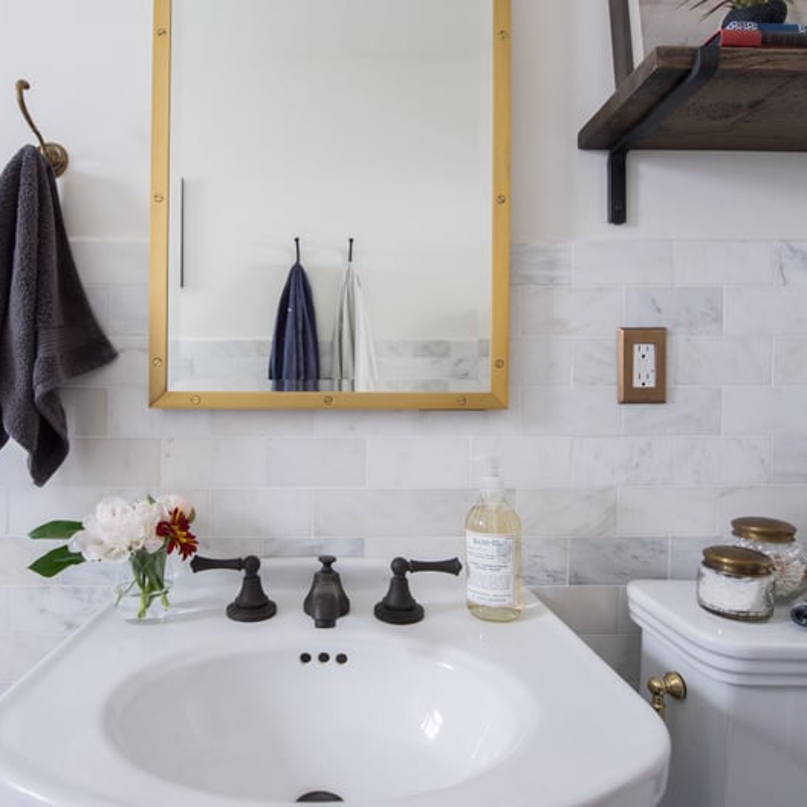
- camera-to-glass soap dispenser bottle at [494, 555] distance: 101 cm
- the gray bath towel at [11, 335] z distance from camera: 106 cm
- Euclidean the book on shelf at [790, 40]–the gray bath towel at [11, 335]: 118 cm
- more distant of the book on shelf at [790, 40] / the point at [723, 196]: the point at [723, 196]
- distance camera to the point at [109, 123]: 118 cm
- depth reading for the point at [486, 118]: 117 cm
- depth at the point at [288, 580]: 116 cm
